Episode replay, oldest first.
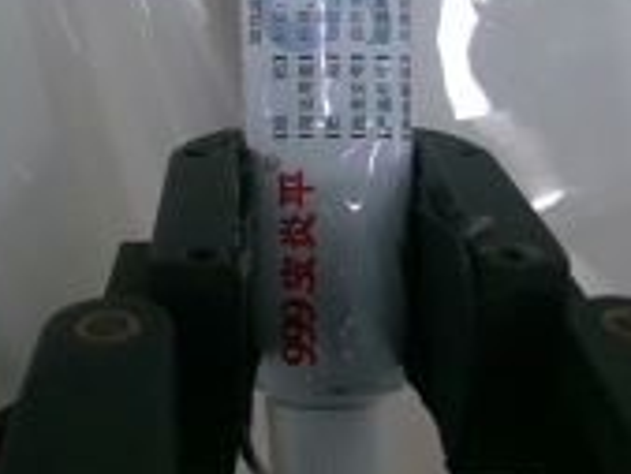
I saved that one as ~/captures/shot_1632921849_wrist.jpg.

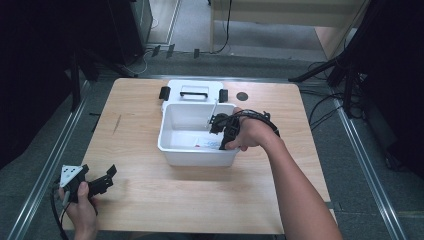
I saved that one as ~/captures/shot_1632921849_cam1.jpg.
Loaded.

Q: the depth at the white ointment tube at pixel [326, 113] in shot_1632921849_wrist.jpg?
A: 0.090 meters
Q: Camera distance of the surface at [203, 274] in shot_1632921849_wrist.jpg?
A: 0.075 meters
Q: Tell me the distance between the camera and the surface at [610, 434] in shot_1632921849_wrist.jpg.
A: 0.066 meters
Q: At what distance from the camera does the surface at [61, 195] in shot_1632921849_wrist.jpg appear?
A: 0.183 meters
